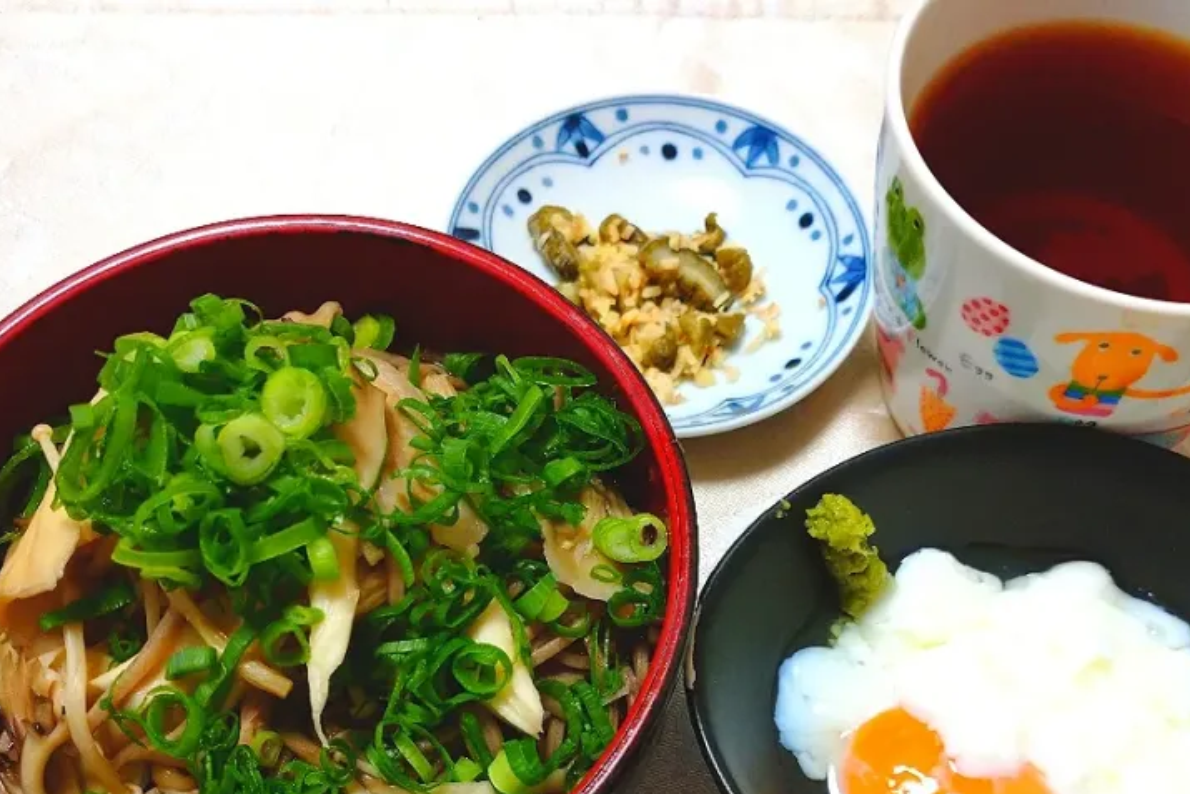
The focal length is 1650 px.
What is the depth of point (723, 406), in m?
0.34
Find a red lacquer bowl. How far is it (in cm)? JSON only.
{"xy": [50, 377], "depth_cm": 29.3}
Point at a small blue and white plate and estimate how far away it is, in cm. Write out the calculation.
Location: (676, 195)
Edge pixels: (523, 132), (866, 322)
Apparent span = sqrt((866 - 523)^2 + (322 - 132)^2) = 392 px
Actual span ≈ 8.9 cm
Distance = focal length * actual span / apparent span = 1650 * 8.9 / 392 = 37.5 cm
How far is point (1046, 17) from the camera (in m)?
0.32
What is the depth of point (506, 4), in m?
0.41
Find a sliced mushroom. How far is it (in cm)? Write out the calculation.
Location: (332, 626)
Edge pixels: (318, 741), (347, 536)
Apparent span = sqrt((347 - 318)^2 + (741 - 536)^2) = 207 px
Actual span ≈ 3.2 cm
Distance = focal length * actual span / apparent span = 1650 * 3.2 / 207 = 25.5 cm
